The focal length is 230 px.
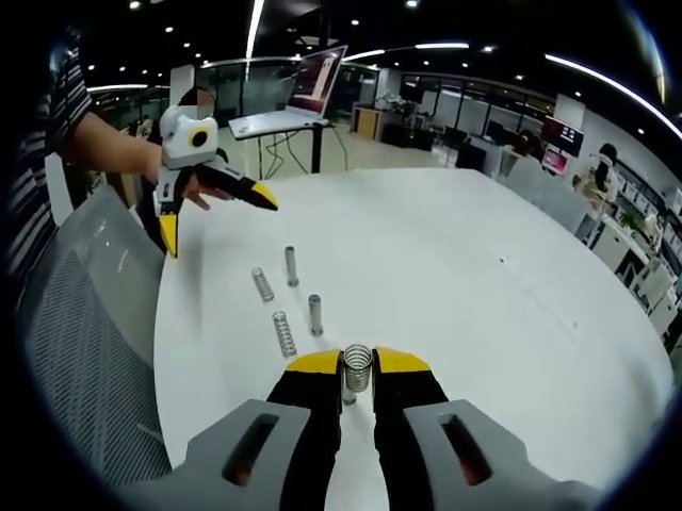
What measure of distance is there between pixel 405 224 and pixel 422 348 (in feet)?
0.90

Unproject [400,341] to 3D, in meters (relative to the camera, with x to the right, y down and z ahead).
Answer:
(0.058, 0.102, 0.242)

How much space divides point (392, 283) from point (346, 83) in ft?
18.23

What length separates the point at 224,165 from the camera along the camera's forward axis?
268mm

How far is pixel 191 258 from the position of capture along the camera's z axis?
309 mm

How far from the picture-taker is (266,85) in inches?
148.40

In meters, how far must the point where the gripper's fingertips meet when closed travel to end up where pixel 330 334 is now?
0.12

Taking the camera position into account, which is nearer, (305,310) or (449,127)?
(305,310)

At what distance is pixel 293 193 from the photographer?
514mm

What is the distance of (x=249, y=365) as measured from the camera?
197 mm

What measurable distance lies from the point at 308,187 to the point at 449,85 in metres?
5.63

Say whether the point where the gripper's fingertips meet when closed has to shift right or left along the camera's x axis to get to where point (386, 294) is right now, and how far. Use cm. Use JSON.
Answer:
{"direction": "right", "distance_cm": 4.5}

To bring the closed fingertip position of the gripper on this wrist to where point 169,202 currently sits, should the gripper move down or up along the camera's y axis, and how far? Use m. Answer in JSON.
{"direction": "up", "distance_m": 0.120}

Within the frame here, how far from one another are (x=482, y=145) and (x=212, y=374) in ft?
16.43

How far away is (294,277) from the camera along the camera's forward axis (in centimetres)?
28.6

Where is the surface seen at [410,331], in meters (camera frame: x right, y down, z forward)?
(0.073, 0.095, 0.253)

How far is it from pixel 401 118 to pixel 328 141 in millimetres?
1752

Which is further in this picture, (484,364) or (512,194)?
(512,194)

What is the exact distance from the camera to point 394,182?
637 millimetres

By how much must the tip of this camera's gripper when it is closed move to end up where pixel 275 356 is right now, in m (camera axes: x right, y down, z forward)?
(-0.082, 0.047, 0.086)

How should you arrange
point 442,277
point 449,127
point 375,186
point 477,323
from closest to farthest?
point 477,323, point 442,277, point 375,186, point 449,127

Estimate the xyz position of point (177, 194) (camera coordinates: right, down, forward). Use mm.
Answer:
(-209, -71, 210)

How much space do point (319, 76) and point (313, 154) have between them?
333mm

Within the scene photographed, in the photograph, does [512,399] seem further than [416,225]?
No

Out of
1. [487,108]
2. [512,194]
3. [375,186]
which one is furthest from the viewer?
[487,108]

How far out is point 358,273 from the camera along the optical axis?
0.32 meters

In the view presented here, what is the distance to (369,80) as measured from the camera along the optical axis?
430.8 centimetres
